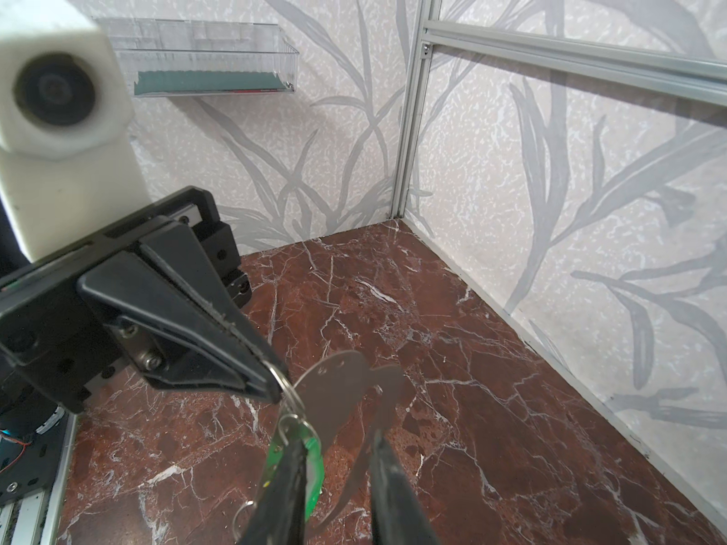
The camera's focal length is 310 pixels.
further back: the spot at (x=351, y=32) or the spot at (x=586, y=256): The spot at (x=351, y=32)
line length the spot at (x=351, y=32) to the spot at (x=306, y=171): 27 cm
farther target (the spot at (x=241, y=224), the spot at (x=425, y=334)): The spot at (x=241, y=224)
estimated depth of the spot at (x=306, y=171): 72 cm
